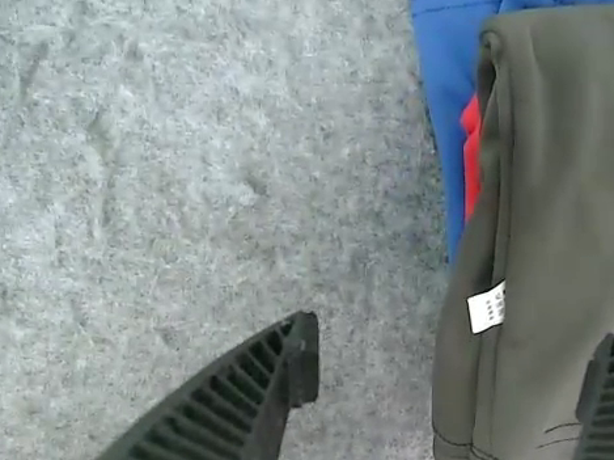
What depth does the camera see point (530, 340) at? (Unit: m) 0.192
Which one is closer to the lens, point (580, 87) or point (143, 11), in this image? point (580, 87)
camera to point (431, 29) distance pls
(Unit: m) 0.240
